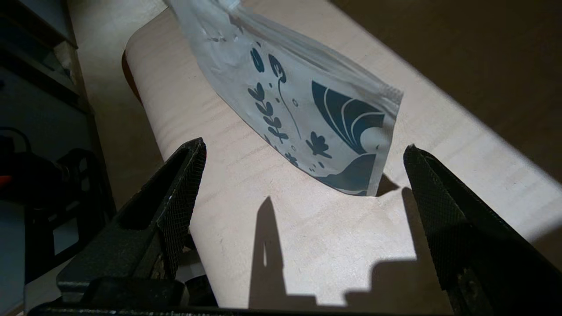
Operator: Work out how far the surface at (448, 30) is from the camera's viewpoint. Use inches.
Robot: 7.9 inches.
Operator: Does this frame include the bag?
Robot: Yep.
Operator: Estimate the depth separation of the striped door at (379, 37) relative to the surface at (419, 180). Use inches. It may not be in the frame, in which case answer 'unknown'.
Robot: unknown
